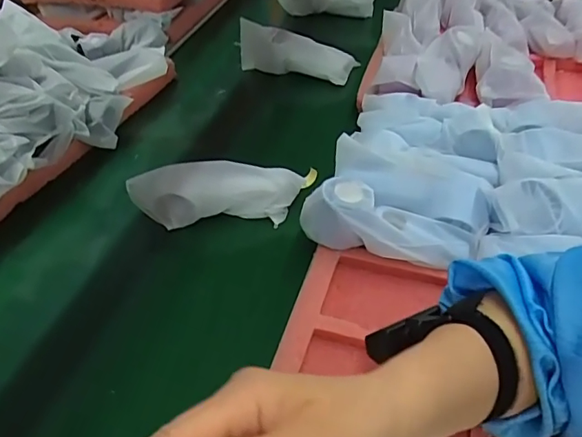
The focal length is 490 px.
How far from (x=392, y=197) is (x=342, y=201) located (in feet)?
0.20

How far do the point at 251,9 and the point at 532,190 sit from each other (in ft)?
2.77

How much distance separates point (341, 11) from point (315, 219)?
633 mm

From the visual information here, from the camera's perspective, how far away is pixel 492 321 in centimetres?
33.8

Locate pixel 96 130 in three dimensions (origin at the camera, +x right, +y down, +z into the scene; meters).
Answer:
(-0.268, -0.122, 0.676)

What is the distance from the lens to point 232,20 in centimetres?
104.9

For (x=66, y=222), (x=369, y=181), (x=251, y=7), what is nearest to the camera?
(x=369, y=181)

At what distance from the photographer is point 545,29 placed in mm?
758

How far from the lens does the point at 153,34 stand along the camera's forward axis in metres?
0.86

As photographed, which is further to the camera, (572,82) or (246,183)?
(572,82)

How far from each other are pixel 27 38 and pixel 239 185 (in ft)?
1.33

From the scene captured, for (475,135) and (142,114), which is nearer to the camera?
(475,135)

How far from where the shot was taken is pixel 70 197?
70.1 cm

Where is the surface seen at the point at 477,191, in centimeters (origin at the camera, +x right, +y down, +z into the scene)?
(18.3, -2.6, 48.6)

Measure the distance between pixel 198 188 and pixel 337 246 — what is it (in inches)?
6.83

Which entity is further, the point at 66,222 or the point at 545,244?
the point at 66,222

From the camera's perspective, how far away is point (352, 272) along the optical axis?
50.2 cm

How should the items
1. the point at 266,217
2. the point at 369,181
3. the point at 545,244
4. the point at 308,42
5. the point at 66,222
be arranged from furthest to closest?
1. the point at 308,42
2. the point at 66,222
3. the point at 266,217
4. the point at 369,181
5. the point at 545,244

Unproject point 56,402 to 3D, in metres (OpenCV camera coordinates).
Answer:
(-0.318, 0.250, 0.670)

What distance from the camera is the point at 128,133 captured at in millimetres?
752

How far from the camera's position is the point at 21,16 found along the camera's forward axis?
0.71 m

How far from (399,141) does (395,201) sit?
0.09 meters

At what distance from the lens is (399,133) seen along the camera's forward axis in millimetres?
577
